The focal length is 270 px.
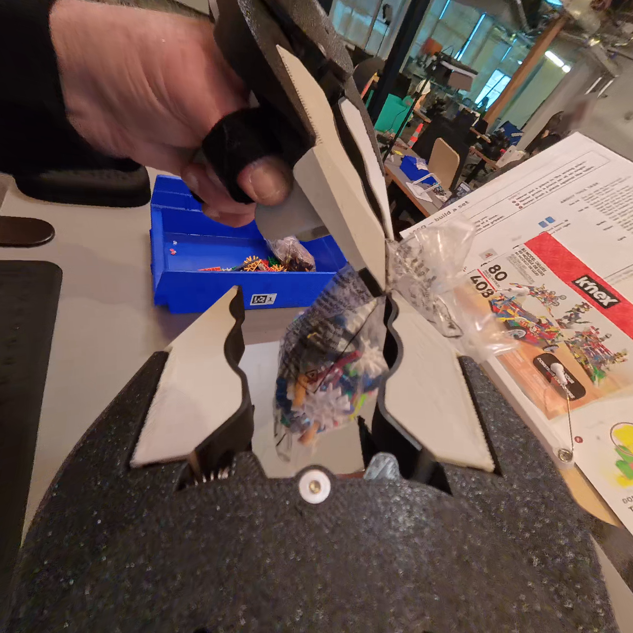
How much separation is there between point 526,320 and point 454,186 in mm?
1916

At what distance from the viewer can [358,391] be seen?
0.476 ft

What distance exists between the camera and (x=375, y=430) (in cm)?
7.8

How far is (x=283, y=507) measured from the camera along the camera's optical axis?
48mm

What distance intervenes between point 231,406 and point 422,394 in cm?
5.3

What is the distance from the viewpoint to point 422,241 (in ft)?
0.445

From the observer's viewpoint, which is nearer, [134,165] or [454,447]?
[454,447]

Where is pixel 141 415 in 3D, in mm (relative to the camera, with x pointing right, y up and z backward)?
(-45, -26, -69)

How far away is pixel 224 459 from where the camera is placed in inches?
2.66

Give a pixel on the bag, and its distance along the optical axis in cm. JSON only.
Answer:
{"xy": [328, 370], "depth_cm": 14.5}

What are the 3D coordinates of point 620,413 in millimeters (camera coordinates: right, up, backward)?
(302, -96, -264)

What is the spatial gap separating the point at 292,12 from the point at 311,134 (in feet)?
0.188

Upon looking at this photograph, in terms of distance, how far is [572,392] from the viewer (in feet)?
0.930

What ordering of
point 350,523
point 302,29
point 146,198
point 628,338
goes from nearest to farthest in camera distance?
1. point 350,523
2. point 302,29
3. point 628,338
4. point 146,198

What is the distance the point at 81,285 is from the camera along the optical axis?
1.218 ft

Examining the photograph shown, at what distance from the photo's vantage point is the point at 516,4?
4982 mm

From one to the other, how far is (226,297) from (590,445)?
0.370 meters
